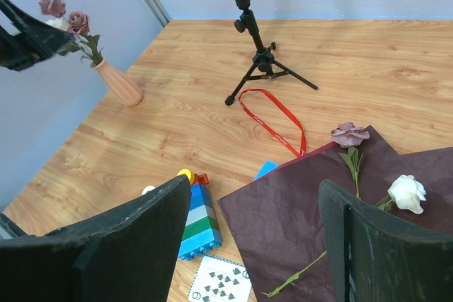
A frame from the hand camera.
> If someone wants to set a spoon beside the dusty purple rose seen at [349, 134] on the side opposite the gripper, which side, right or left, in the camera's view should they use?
right
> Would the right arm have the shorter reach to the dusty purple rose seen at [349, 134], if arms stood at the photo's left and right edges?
yes
